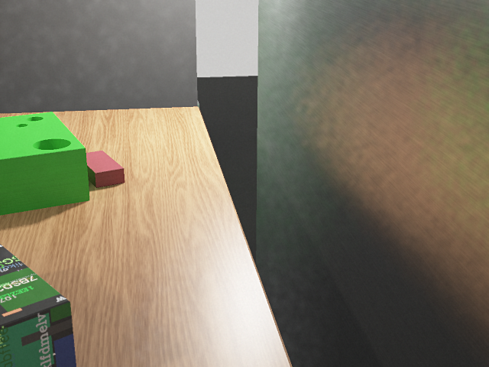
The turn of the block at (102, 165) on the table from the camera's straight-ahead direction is 29°.
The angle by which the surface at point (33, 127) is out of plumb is 90°.
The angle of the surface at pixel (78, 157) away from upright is 0°.
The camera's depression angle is 21°.
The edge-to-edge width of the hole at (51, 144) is 1.5 inches.
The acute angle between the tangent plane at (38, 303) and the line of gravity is 90°.
